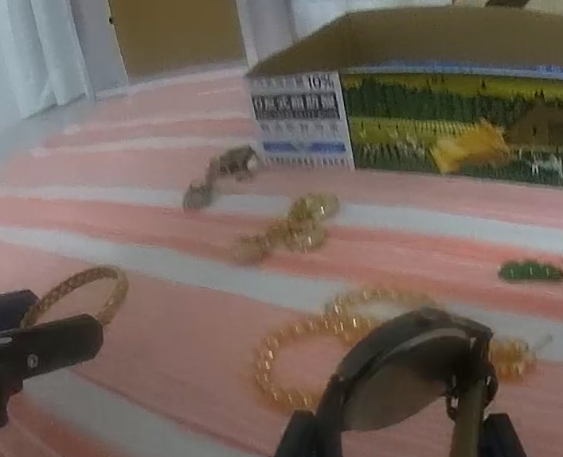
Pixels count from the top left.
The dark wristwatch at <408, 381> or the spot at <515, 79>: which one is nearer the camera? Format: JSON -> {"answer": "dark wristwatch at <408, 381>"}
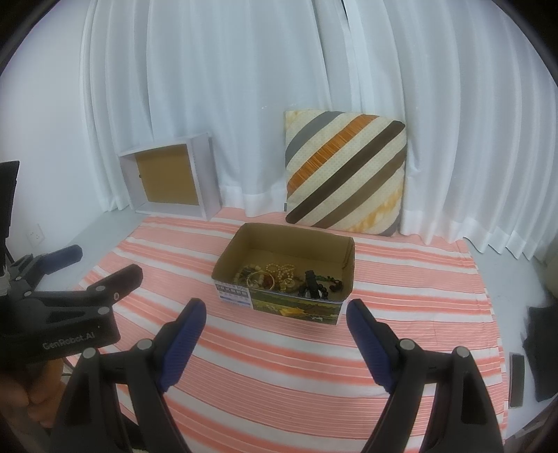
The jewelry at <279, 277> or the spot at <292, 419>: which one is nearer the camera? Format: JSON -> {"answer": "spot at <292, 419>"}
